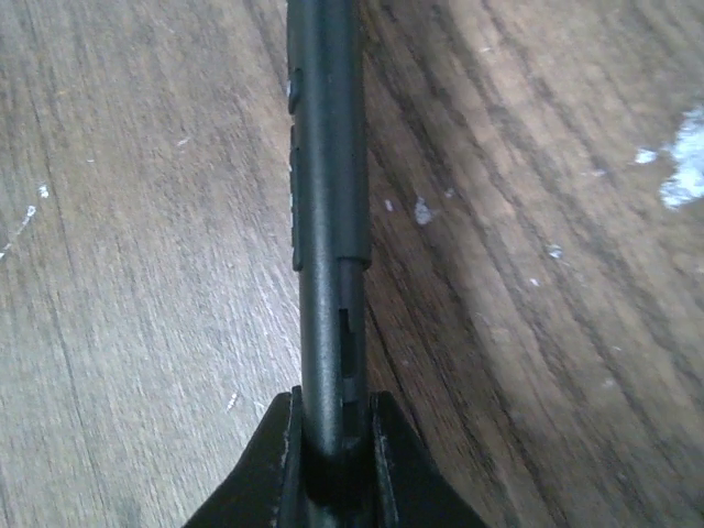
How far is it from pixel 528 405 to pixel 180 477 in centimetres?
9.4

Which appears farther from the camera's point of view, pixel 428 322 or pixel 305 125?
pixel 428 322

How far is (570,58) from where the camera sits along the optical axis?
96 millimetres

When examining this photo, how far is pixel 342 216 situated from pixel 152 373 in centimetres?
8.4

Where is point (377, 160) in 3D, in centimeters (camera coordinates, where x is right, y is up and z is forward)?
(0.7, 2.6, 10.8)

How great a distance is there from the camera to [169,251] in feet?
0.411

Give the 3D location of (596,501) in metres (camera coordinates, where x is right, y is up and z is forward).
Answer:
(0.051, -0.049, 0.088)

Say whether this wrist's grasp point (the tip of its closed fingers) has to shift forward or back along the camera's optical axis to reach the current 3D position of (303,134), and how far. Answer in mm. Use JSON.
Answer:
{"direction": "back", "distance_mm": 17}

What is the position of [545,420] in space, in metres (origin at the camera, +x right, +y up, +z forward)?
(0.042, -0.034, 0.092)

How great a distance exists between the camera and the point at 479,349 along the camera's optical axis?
0.319 ft

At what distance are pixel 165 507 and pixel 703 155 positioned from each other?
0.514 ft

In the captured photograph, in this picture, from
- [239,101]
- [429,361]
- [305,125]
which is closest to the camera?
[305,125]

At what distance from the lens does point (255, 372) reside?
4.48 inches

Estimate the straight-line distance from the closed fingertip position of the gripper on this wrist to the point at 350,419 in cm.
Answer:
2.5

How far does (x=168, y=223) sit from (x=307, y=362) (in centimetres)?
7.5

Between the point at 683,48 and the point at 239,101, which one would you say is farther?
the point at 239,101

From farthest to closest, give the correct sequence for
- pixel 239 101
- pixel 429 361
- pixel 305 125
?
1. pixel 239 101
2. pixel 429 361
3. pixel 305 125

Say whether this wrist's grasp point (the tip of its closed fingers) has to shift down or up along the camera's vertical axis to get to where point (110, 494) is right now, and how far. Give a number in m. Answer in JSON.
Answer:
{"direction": "down", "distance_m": 0.033}

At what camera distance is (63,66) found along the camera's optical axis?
0.145 meters

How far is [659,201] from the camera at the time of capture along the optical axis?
0.089m

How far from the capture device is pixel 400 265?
10.4cm

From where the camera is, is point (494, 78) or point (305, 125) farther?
point (494, 78)

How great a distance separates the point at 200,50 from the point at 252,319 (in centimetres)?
8.2

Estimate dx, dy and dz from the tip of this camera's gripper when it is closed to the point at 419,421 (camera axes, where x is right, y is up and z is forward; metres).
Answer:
(0.015, -0.002, 0.005)

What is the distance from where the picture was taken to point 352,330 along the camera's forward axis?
7.4 centimetres

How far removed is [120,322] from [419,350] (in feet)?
0.295

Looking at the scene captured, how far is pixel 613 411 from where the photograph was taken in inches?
3.47
